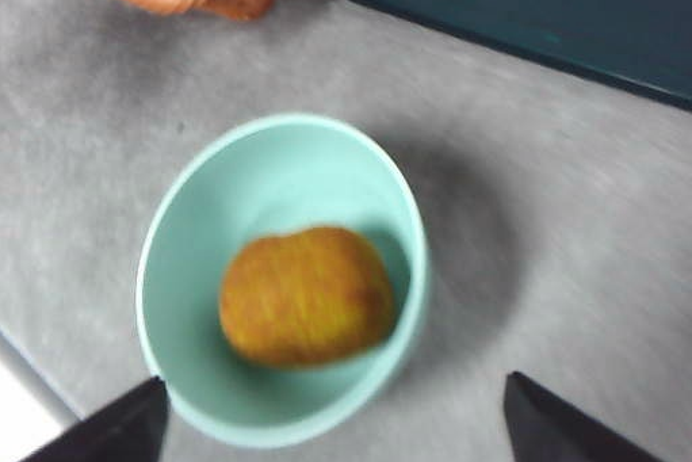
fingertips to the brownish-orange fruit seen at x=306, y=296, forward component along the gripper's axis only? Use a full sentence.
Along the gripper's pointing direction, the brownish-orange fruit seen at x=306, y=296 lies ahead of the fingertips by 99 millimeters.
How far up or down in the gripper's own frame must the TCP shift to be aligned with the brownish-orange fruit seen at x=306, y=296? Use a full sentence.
The up/down move of the end effector in its own frame that lines it up with the brownish-orange fruit seen at x=306, y=296 is 26 millimeters down.
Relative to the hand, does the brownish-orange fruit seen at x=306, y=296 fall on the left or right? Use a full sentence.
From the hand's current position, the brownish-orange fruit seen at x=306, y=296 is to the left.
